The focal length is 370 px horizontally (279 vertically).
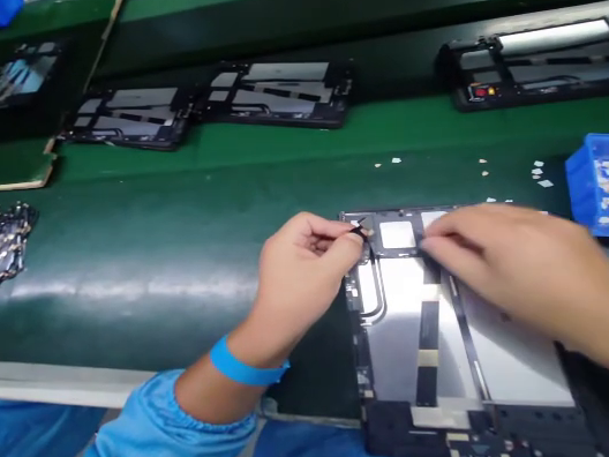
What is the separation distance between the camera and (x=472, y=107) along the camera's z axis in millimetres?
479

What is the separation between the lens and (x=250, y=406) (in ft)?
1.11

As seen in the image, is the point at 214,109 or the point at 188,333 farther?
the point at 214,109

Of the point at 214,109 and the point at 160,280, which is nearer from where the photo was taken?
the point at 160,280

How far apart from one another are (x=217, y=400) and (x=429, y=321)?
188 mm

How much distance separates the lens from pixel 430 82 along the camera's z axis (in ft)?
1.70

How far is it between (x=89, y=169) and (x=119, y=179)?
0.07 meters

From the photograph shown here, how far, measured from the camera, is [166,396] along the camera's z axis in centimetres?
31.9

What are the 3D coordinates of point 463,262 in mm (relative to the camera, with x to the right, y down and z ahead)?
(107, 29, 265)

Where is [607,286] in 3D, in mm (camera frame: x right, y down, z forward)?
(167, 41, 224)

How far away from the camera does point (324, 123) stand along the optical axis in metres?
0.51

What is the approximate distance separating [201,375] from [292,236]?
16.5 cm

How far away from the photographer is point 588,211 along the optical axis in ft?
1.25

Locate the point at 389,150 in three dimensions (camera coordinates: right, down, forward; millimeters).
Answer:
(113, -139, 489)

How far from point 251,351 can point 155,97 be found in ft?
1.80

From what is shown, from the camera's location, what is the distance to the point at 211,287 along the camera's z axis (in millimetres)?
461

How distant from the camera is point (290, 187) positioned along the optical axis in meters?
0.49

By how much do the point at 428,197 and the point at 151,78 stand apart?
0.54 metres

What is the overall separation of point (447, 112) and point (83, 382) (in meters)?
0.66

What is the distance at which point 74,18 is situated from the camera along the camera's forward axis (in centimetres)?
71.7
